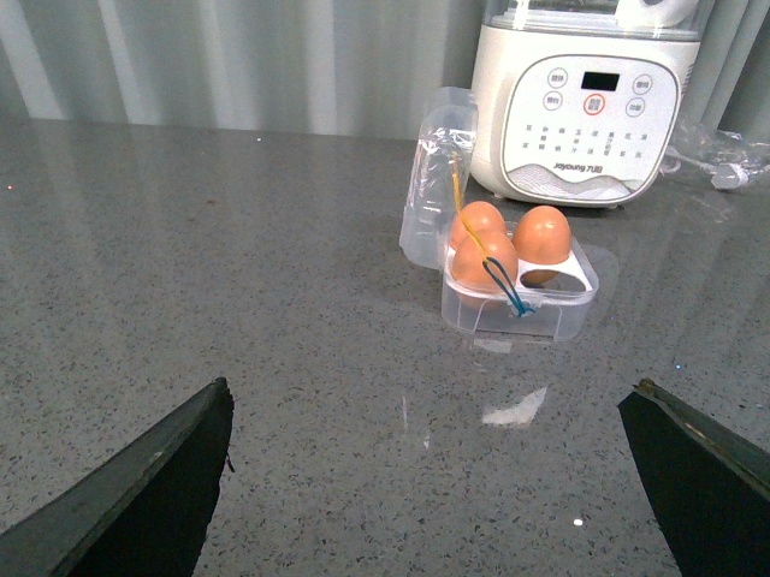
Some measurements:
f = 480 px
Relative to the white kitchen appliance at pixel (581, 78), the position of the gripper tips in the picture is lower.
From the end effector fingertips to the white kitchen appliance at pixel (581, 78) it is 42 cm.
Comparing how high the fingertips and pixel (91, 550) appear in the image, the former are higher.
